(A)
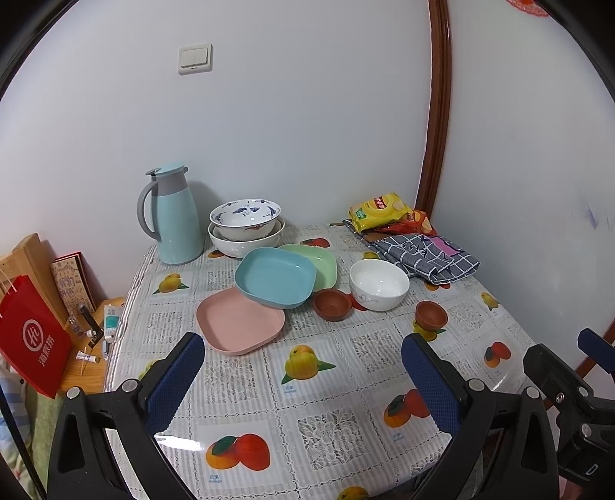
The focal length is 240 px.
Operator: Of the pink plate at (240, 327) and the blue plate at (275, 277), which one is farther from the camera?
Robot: Probably the blue plate.
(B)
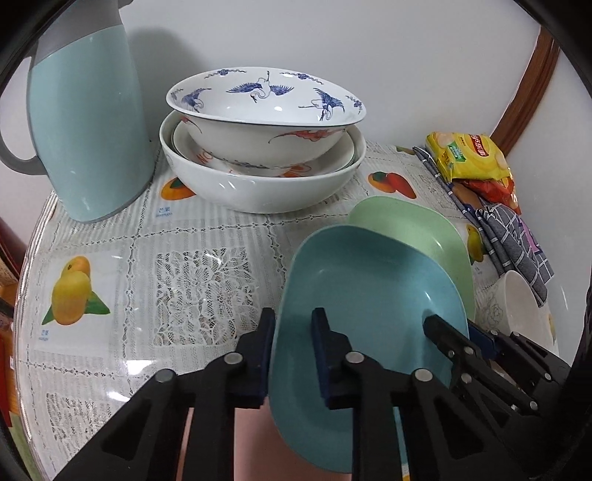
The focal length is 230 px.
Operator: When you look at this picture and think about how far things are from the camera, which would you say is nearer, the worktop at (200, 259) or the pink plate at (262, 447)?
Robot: The pink plate is the nearer one.
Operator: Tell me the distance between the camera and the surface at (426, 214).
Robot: Estimated at 19.8 centimetres.
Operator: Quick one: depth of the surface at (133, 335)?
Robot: The surface at (133, 335) sits about 12.8 centimetres away.
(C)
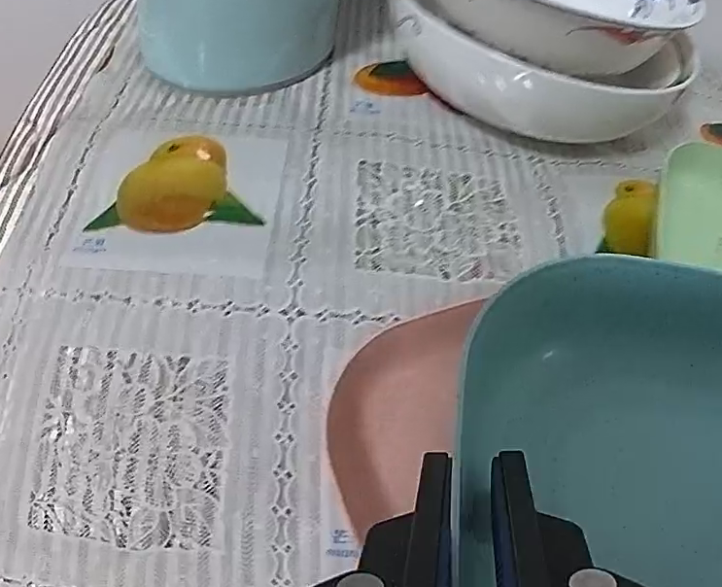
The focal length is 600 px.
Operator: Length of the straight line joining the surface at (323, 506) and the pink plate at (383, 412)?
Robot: Looks like 4.2 centimetres.
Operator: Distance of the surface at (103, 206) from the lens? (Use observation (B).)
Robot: The camera is 16.3 centimetres from the surface at (103, 206).
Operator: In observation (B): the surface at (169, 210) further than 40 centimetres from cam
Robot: no
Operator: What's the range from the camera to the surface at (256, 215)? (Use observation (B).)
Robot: 20.6 centimetres or so.
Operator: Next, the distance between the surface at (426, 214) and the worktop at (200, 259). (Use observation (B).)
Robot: Roughly 21.4 centimetres.
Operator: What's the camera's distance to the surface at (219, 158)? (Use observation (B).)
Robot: Its depth is about 16.1 centimetres.
